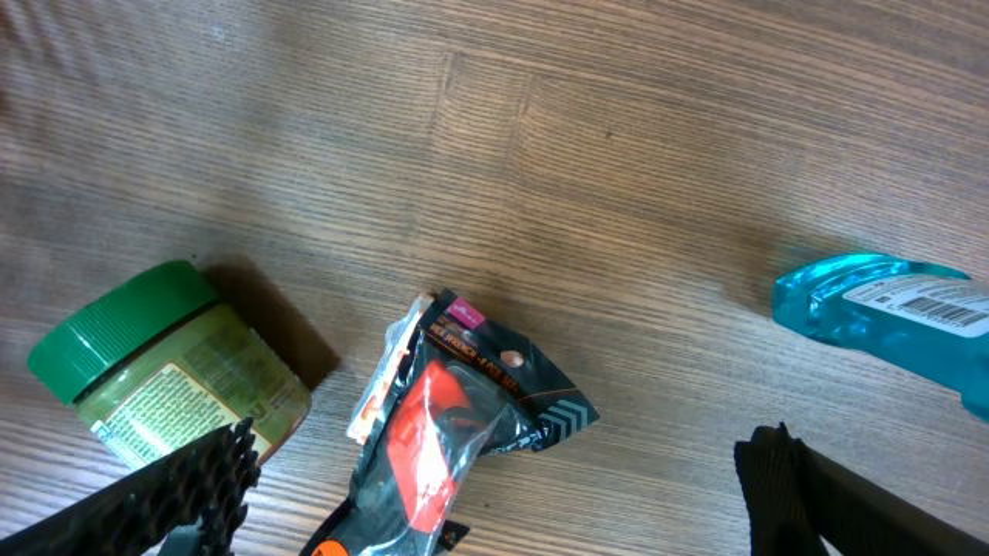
[request] I need to center on the teal bottle. Shift left or right?
[reply] right
[request] Do I correct left or right to get aligned with the green-lidded jar?
[reply] left
[request] What forward distance along the gripper's pointing direction separates the fingertips from the teal bottle?
[reply] 3.5 in
[request] For this image, determine the depth of the green-lidded jar.
[reply] 7.0 in
